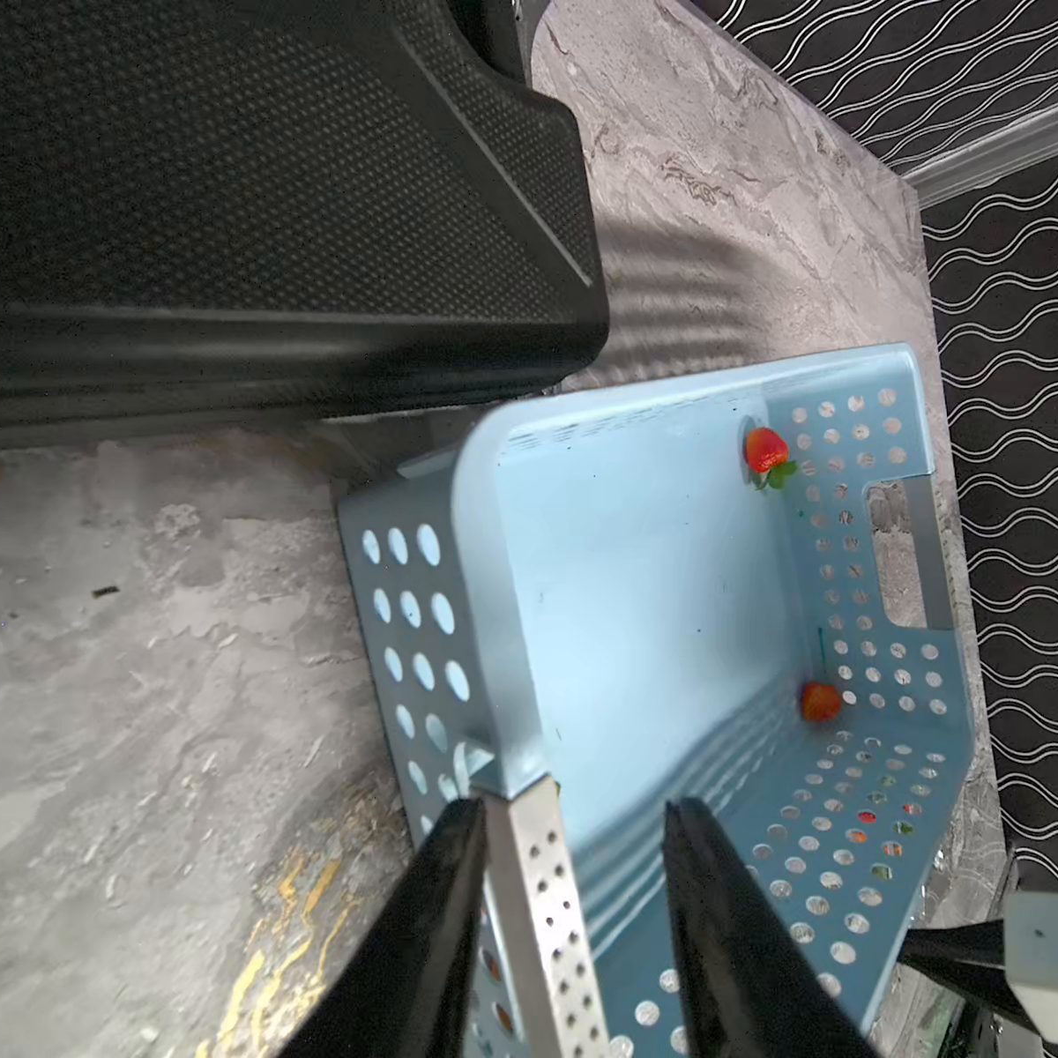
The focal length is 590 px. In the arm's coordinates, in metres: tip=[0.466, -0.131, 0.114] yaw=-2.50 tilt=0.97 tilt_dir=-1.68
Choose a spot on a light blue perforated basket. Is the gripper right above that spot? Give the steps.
Light blue perforated basket: at (608, 604)
Where the gripper would land: (332, 752)
Gap right in the image: about 0.107 m
Gap up in the image: about 0.040 m
Image right, in the arm's axes = (cos(yaw), sin(yaw)) = (cos(-2.50), sin(-2.50)) = (-0.801, -0.598)
Image up, in the arm's axes = (-sin(yaw), cos(yaw)) = (0.598, -0.801)
Move = gap right * image right + gap up * image up = 0.107 * (-0.801, -0.598) + 0.040 * (0.598, -0.801) = (-0.062, -0.096) m
New position = tip + move = (0.466, -0.131) + (-0.062, -0.096) = (0.404, -0.227) m
Length of the move = sqrt((-0.062)^2 + (-0.096)^2) = 0.114 m
Lined up (within 0.02 m)? 0.114 >= 0.02, so no
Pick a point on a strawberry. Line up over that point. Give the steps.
Strawberry: at (767, 450)
Where the gripper would land: (332, 752)
Gap right in the image: about 0.214 m
Gap up in the image: about 0.117 m
Image right, in the arm's axes = (cos(yaw), sin(yaw)) = (cos(-2.50), sin(-2.50)) = (-0.801, -0.598)
Image up, in the arm's axes = (-sin(yaw), cos(yaw)) = (0.598, -0.801)
Move = gap right * image right + gap up * image up = 0.214 * (-0.801, -0.598) + 0.117 * (0.598, -0.801) = (-0.101, -0.222) m
New position = tip + move = (0.466, -0.131) + (-0.101, -0.222) = (0.365, -0.353) m
Length of the move = sqrt((-0.101)^2 + (-0.222)^2) = 0.244 m
Lined up to begin with (within 0.02 m)? 0.244 >= 0.02, so no
